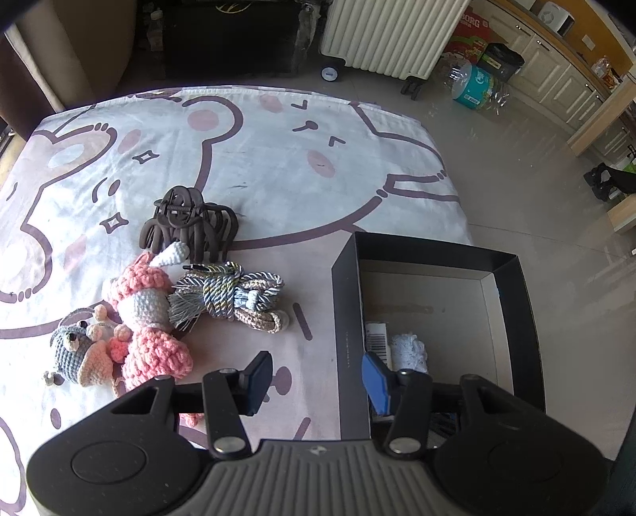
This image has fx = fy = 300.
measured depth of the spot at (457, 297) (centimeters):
30.8
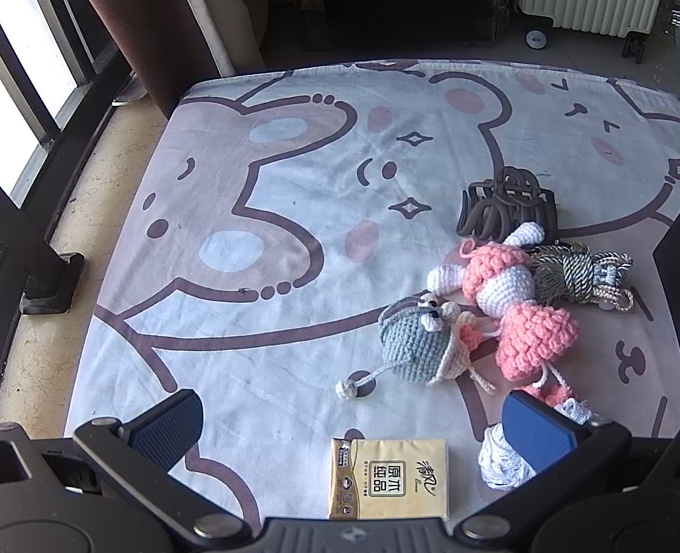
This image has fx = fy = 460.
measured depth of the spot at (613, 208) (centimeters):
38.6
